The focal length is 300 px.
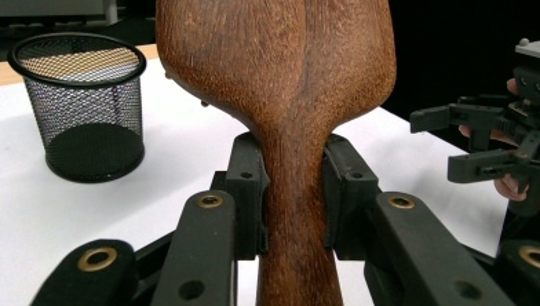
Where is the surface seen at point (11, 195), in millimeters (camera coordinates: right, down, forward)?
(-201, 33, 230)

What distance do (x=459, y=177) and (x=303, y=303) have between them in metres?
0.218

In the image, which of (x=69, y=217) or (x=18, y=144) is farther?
(x=18, y=144)

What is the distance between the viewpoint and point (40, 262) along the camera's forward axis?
0.650ft

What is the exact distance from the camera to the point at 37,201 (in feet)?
0.760

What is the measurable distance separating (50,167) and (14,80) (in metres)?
0.188

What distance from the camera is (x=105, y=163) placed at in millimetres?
254

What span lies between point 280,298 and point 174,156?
0.844 feet

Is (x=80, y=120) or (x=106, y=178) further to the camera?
(x=106, y=178)

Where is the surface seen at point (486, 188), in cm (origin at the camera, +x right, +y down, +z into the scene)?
(29.5, 4.8, 40.3)

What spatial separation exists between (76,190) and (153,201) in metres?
0.062

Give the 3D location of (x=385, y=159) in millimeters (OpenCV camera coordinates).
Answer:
(154, 8, 401)

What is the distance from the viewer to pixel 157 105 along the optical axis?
36.9 centimetres

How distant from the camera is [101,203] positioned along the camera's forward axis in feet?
0.801

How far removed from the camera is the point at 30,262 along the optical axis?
197 mm

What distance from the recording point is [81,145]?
0.774ft

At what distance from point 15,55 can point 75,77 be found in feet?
0.146

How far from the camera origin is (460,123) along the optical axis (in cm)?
31.4

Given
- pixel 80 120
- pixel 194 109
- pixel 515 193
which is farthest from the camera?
pixel 194 109

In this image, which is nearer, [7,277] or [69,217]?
[7,277]

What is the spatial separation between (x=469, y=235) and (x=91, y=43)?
419 millimetres

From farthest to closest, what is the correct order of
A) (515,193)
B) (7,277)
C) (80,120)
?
1. (515,193)
2. (80,120)
3. (7,277)

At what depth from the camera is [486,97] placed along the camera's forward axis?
309 mm
